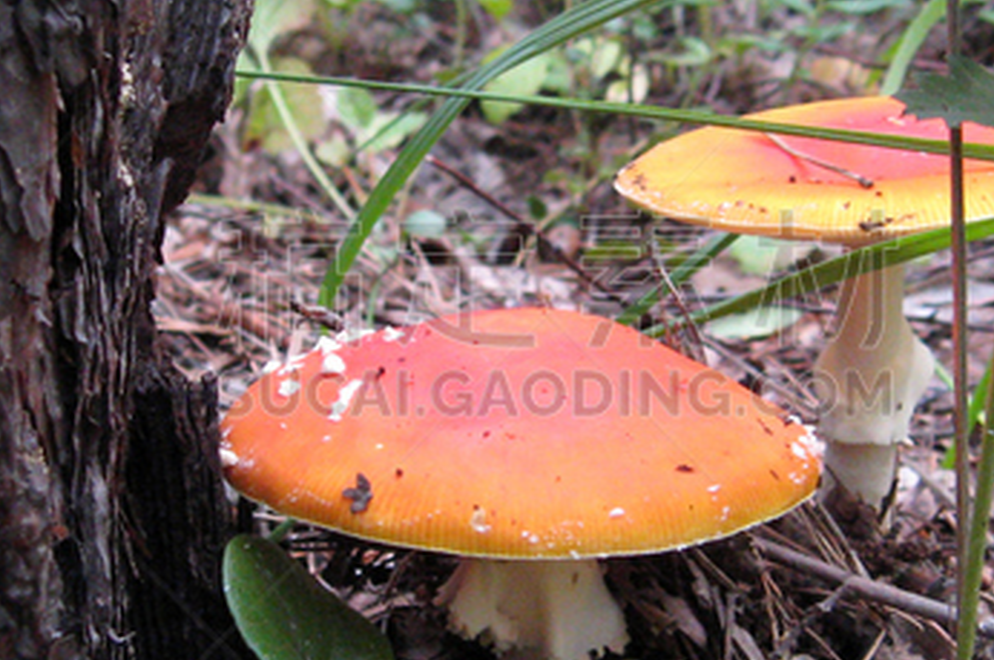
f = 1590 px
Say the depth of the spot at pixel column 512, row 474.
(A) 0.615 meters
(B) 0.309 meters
B
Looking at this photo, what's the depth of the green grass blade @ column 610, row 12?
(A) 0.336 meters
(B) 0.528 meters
A
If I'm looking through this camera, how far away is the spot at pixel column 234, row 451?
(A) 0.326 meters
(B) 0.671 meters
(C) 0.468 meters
A
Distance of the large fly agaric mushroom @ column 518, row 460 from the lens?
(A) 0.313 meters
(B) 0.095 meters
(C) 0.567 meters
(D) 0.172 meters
A
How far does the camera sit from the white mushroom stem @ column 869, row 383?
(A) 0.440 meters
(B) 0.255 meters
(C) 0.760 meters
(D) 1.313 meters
A
